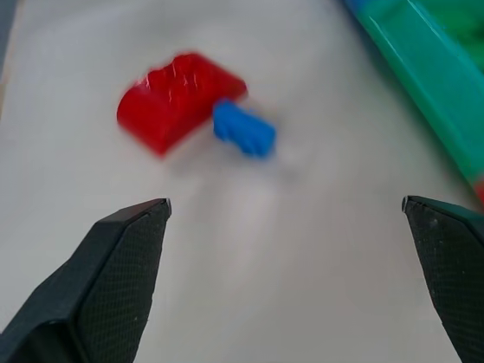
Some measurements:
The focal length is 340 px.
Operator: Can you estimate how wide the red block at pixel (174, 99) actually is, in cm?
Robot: 3.5 cm.
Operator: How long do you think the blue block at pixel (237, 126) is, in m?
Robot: 0.034 m.
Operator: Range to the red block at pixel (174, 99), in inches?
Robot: 6.4 in.
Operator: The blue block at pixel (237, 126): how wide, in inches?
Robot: 0.7 in.
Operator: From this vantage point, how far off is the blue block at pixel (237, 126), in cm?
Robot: 16.6 cm.
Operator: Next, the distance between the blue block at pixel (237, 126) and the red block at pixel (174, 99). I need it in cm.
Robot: 3.2 cm.
